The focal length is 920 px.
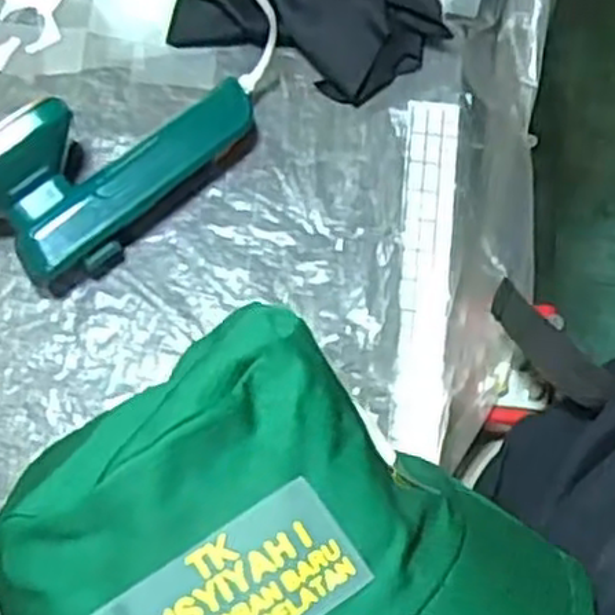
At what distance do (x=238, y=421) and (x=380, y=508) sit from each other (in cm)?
5.0

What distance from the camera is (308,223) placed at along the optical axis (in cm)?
57.2

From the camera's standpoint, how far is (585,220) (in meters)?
1.488

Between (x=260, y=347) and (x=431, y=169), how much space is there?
1.086 ft

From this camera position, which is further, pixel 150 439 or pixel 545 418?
pixel 545 418

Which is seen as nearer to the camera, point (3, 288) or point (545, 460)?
point (545, 460)

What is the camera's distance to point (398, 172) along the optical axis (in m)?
0.580

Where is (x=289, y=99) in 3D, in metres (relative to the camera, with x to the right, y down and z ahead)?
(-0.011, -0.133, 0.598)

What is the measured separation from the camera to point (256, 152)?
1.939 feet

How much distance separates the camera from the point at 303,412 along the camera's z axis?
0.274m

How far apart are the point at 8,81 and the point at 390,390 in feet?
1.021

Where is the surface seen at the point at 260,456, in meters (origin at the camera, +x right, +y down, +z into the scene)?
(-0.014, 0.043, 0.265)

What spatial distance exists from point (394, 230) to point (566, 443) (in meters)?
0.176

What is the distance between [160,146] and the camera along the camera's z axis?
21.56 inches

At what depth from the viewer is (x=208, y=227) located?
0.571 metres

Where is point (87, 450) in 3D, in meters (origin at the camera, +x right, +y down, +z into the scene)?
(-0.067, 0.043, 0.277)

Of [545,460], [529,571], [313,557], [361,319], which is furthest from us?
[361,319]

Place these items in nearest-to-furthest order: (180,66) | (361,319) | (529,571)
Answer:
(529,571)
(361,319)
(180,66)

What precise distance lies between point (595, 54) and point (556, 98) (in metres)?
0.104

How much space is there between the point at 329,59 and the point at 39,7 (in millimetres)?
193

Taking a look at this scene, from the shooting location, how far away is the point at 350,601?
0.841 ft

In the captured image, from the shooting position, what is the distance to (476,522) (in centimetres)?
30.9

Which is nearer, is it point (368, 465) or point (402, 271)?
point (368, 465)
